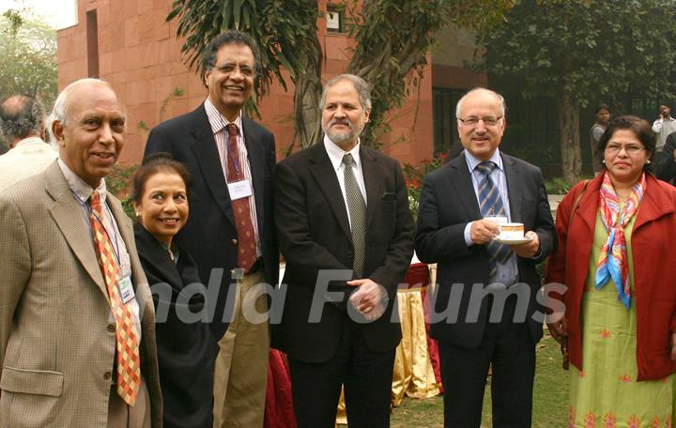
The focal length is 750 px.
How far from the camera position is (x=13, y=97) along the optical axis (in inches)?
177

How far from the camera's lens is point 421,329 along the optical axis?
535cm

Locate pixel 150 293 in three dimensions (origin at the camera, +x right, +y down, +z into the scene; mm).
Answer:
(-662, 280, 2654)

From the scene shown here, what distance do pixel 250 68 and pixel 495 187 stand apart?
1286mm

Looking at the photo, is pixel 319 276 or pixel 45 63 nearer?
pixel 319 276

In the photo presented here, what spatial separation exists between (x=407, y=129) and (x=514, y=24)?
22.2 ft

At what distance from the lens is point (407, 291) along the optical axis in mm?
5363

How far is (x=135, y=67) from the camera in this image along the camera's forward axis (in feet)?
50.6

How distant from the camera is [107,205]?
2.57m

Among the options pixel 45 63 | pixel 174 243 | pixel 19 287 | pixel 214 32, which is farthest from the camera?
pixel 45 63

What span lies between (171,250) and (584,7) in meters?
18.2

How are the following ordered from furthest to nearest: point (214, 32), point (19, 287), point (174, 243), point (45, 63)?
point (45, 63) → point (214, 32) → point (174, 243) → point (19, 287)

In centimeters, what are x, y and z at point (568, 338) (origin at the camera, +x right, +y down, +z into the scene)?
(116, 62, 376)

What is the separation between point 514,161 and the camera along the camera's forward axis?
12.2ft

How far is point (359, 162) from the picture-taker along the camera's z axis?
11.6 ft

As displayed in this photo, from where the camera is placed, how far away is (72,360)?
222 cm

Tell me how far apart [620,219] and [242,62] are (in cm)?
192

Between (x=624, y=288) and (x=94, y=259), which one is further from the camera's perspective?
(x=624, y=288)

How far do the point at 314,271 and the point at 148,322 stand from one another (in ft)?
2.89

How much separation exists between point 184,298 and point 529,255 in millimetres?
1589

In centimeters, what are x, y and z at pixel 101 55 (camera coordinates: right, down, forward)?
(-520, -348, 1653)

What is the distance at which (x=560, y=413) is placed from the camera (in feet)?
16.5

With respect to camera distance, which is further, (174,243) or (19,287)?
(174,243)
